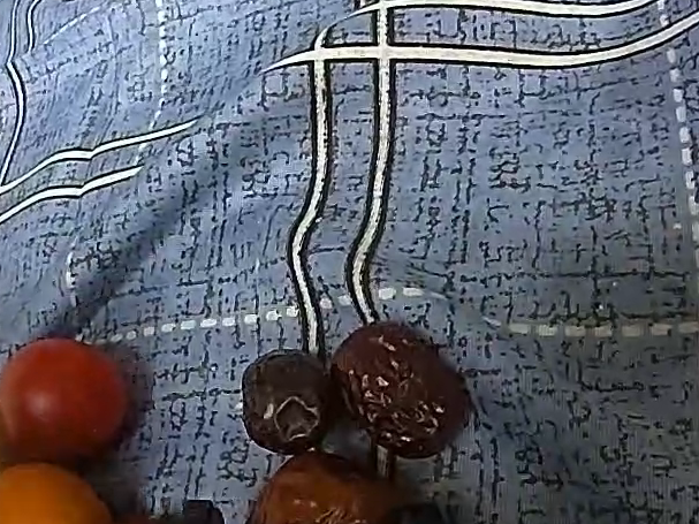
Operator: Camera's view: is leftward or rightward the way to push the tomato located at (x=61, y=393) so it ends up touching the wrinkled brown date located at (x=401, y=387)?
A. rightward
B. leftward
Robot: A
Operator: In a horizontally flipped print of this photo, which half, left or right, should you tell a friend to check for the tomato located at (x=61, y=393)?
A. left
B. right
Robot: B
